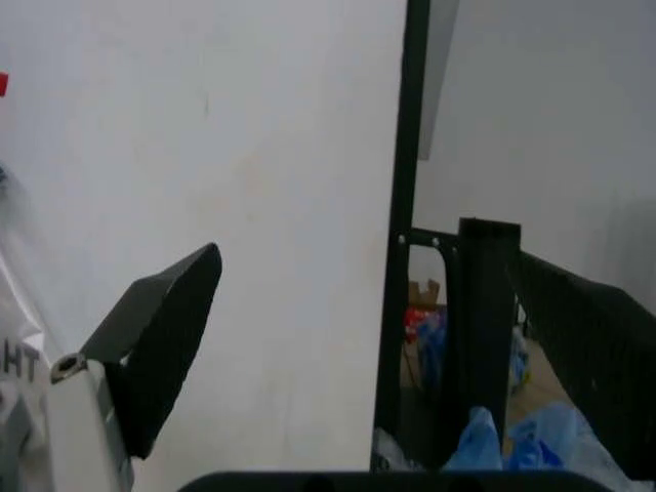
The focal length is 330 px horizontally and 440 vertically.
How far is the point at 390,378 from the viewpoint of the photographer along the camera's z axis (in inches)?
19.04

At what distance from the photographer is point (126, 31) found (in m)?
0.422

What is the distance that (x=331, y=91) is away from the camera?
45.0 cm

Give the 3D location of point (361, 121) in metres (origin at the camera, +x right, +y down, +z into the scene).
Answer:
(0.051, -0.129, 0.455)

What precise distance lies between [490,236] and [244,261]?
815 millimetres

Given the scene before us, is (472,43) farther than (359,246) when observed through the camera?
Yes

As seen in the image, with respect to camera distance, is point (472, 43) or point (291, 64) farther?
point (472, 43)

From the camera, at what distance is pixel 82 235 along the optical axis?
427 millimetres

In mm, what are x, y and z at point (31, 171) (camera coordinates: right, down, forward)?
(-371, -71, 419)

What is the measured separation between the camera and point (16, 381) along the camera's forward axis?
411 millimetres

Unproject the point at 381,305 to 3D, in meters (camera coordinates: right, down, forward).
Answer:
(0.081, 0.062, 0.471)

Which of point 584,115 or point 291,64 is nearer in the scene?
point 291,64

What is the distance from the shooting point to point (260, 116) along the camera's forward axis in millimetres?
443

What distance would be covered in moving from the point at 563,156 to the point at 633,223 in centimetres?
54.1

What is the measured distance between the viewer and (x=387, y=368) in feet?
1.579

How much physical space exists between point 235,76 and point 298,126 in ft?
0.314

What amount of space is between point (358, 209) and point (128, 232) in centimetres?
30.4

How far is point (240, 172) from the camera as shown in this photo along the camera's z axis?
0.444m

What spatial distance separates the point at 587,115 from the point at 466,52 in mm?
812

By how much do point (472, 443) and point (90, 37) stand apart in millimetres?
791

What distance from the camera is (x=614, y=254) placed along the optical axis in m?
2.085
